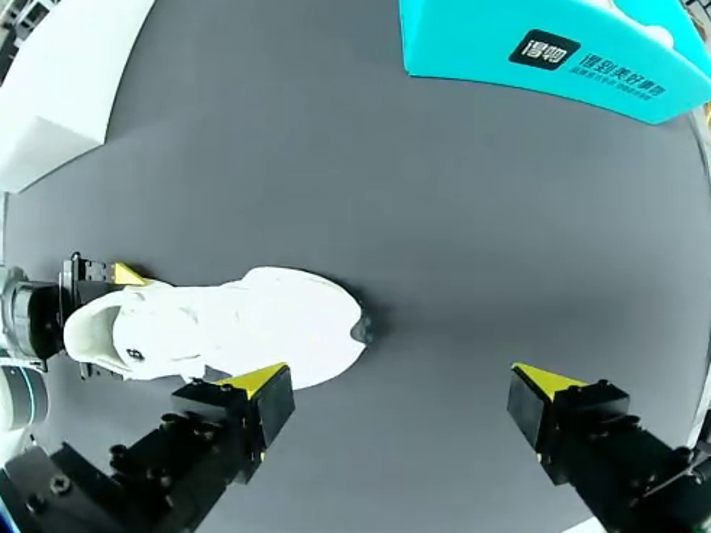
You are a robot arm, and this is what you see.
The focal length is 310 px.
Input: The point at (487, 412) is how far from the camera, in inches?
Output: 10.8 inches.
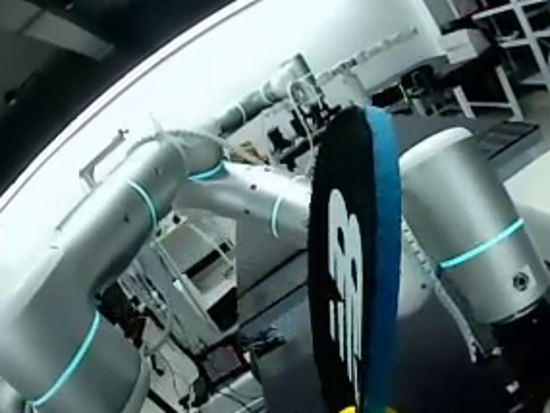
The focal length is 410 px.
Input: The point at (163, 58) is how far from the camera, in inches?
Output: 170.8 inches.
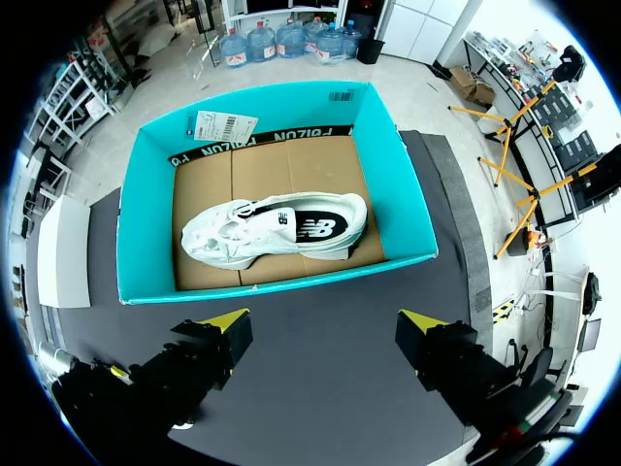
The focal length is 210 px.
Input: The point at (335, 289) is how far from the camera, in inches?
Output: 13.3 inches.
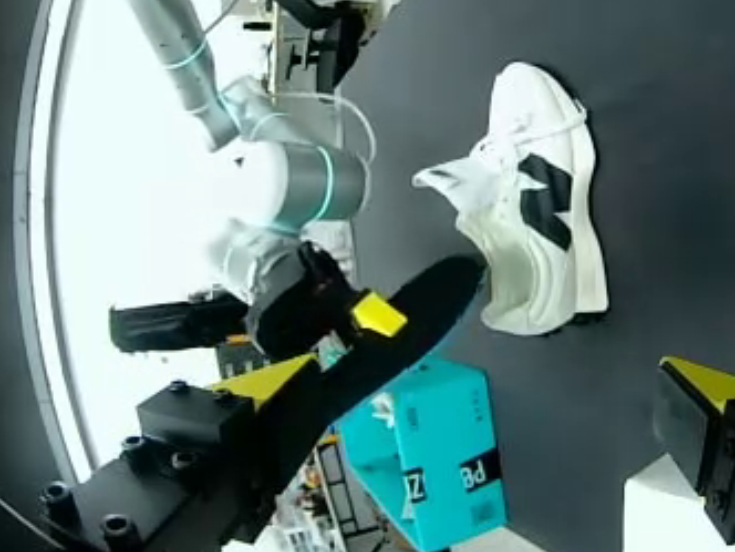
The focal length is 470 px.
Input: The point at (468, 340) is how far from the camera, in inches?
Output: 28.5 inches.
